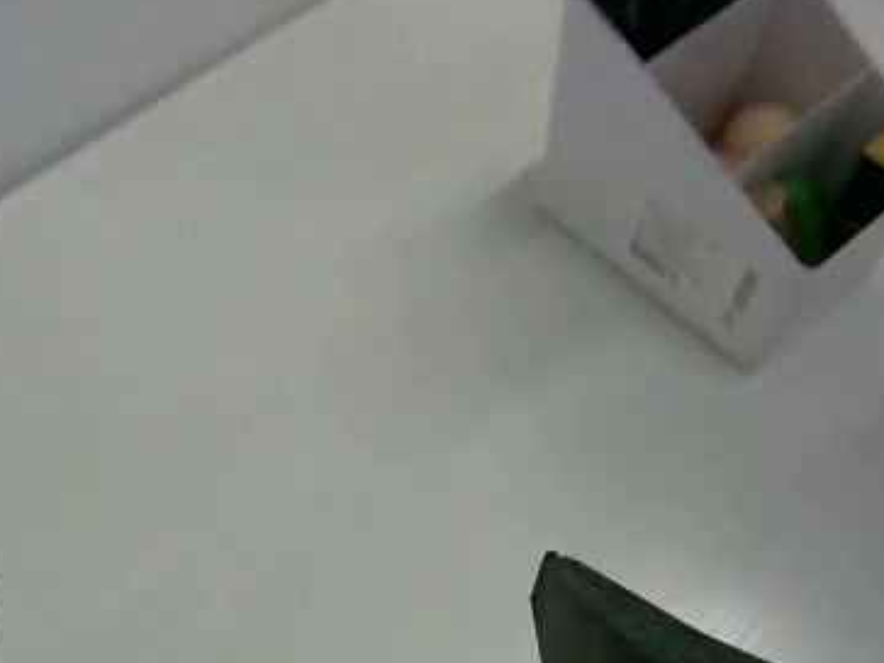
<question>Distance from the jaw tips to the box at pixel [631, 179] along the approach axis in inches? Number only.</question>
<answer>11.2</answer>
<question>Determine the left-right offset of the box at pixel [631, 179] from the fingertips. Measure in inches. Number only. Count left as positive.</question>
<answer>-6.1</answer>
